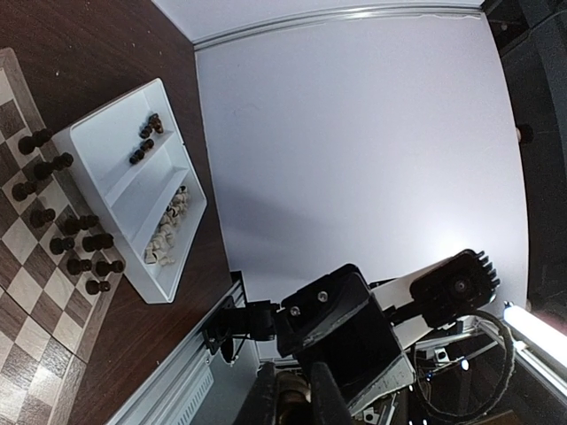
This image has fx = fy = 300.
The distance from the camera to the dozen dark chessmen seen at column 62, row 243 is 21.6 cm.
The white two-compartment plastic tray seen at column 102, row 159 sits 33.8 cm from the camera.
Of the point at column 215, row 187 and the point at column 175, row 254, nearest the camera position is the point at column 175, row 254.
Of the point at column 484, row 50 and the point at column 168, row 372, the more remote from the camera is the point at column 484, row 50.
